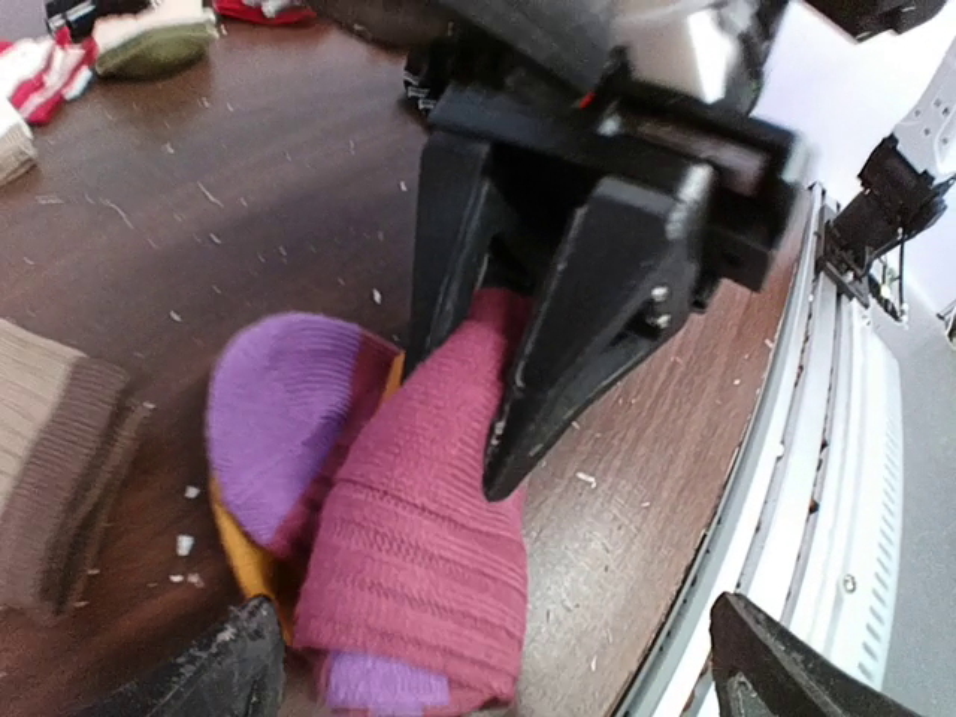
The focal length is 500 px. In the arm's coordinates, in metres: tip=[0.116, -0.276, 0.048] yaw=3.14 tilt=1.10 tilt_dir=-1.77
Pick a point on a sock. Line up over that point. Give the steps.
Sock: at (416, 581)
Where the gripper would land: (495, 630)
Gap right in the image ≈ -0.018 m
Gap up in the image ≈ 0.008 m
Image right, in the arm's axes = (cos(yaw), sin(yaw)) = (cos(3.14), sin(3.14)) = (-1.000, 0.002)
Image up, in the arm's axes = (-sin(yaw), cos(yaw)) = (-0.002, -1.000)
Move = gap right × image right + gap up × image up = -0.018 × (-1.000, 0.002) + 0.008 × (-0.002, -1.000) = (0.018, -0.008) m
New position = tip + move = (0.116, -0.276) + (0.018, -0.008) = (0.134, -0.284) m
Length of the move = √(0.018² + (-0.008)²) = 0.01970 m
Lined up before the move (within 0.02 m)? 0.01970 < 0.02, so yes
